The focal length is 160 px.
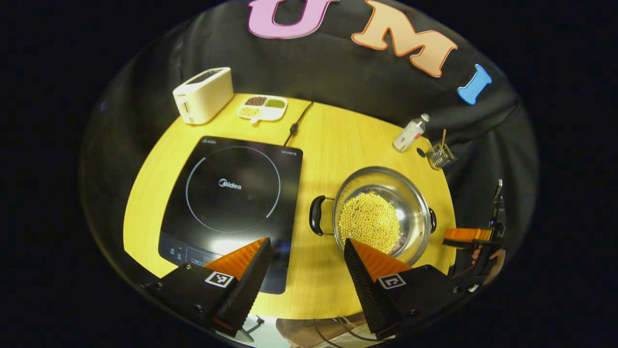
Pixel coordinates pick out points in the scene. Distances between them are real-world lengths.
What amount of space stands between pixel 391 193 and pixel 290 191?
26.2 cm

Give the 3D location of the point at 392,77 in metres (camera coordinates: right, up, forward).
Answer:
(0.285, 0.383, 0.362)

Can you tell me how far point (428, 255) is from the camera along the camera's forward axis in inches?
12.61

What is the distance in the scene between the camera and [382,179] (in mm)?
350

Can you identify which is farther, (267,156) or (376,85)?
(376,85)

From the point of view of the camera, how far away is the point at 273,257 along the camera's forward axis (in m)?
0.219

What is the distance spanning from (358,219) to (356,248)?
221mm

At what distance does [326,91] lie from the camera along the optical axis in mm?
485

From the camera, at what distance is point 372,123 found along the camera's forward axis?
1.839 feet

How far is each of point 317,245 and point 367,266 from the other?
21.0 centimetres

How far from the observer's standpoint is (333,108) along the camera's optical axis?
21.92 inches

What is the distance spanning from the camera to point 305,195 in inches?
13.47

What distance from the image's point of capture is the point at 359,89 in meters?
0.448

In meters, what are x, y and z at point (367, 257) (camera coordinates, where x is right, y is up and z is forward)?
(0.049, -0.077, 0.108)

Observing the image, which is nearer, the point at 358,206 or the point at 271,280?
the point at 271,280

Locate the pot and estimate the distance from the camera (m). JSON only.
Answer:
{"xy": [381, 212], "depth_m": 0.352}

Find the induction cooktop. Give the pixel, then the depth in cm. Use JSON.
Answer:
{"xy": [231, 202], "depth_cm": 25.3}

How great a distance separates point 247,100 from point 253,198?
441mm

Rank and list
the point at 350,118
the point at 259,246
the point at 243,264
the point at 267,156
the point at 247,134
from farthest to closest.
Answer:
the point at 350,118 → the point at 247,134 → the point at 267,156 → the point at 259,246 → the point at 243,264
